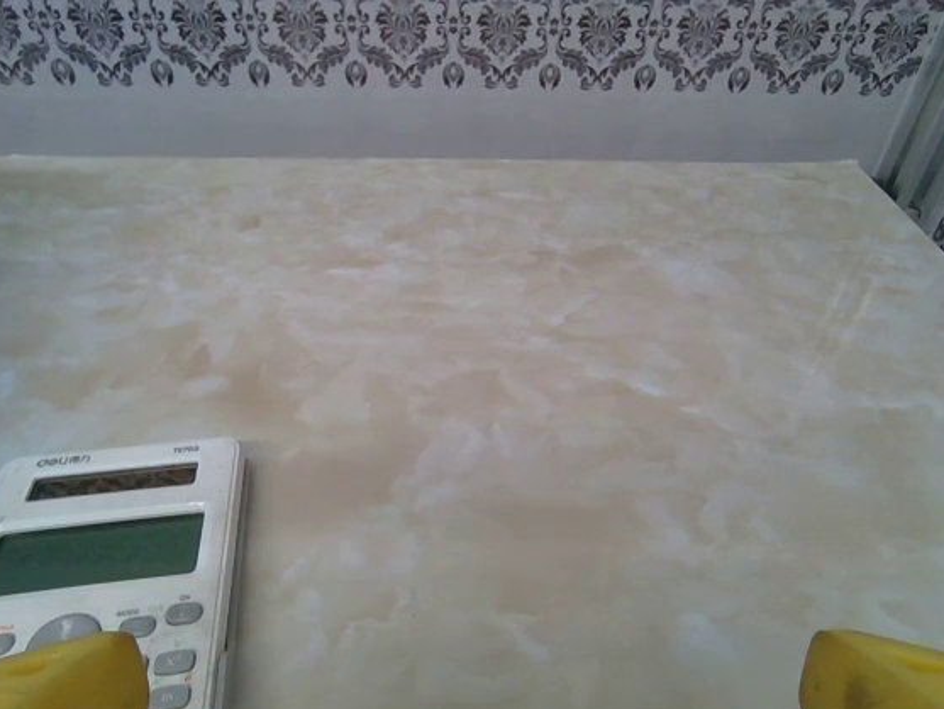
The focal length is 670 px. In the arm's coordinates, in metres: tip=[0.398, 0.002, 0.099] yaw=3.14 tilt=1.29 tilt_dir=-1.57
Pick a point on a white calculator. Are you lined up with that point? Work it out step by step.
White calculator: at (102, 602)
Where the gripper would land if lowered straight down: below the picture
Gap right in the picture: about -0.101 m
Gap up in the picture: about 0.054 m
Picture right, in the arm's axes = (cos(yaw), sin(yaw)) = (cos(3.14), sin(3.14)) = (-1.000, 0.002)
Picture up, in the arm's axes = (-sin(yaw), cos(yaw)) = (-0.002, -1.000)
Move = gap right * picture right + gap up * picture up = -0.101 * (-1.000, 0.002) + 0.054 * (-0.002, -1.000) = (0.101, -0.054) m
Target = tip + move = (0.398, 0.002) + (0.101, -0.054) = (0.499, -0.052) m
Length of the move = sqrt(0.101^2 + (-0.054)^2) = 0.115 m
Lined up (within 0.02 m)? 0.115 >= 0.02, so no
